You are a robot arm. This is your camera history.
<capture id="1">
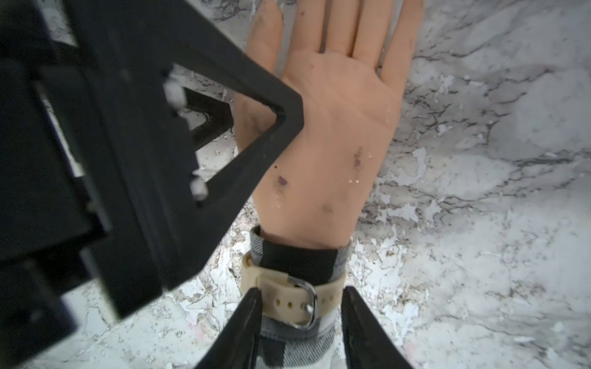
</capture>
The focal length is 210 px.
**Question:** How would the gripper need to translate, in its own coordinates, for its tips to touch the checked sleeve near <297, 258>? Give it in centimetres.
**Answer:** 0.0 cm left, 1.3 cm up, 1.2 cm forward.

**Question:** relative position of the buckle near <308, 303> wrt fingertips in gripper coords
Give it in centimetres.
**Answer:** 0.5 cm right, 0.1 cm down, 0.0 cm back.

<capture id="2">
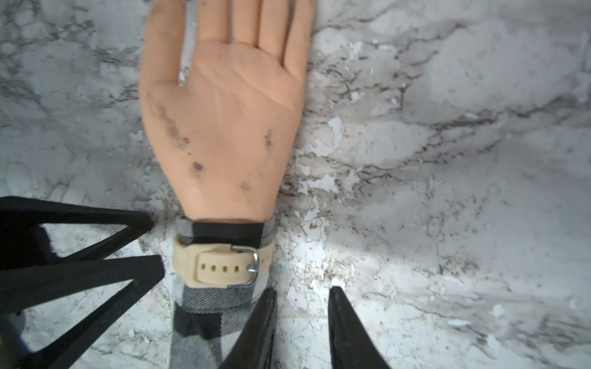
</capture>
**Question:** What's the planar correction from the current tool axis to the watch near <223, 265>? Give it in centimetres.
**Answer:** 3.9 cm left, 0.4 cm up.

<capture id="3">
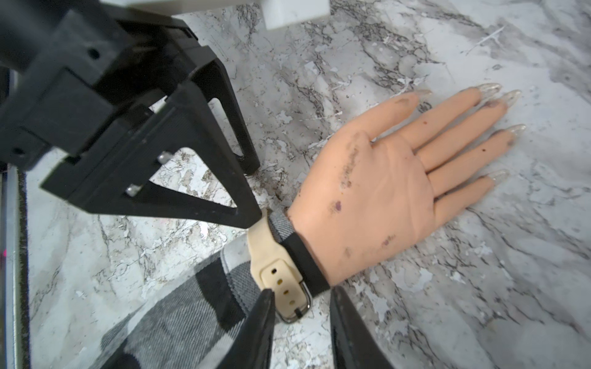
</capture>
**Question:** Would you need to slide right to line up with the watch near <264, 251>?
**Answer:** No.

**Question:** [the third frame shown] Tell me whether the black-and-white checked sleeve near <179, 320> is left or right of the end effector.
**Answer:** Left.

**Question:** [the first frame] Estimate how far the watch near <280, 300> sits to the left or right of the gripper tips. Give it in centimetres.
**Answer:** 0.8 cm left.

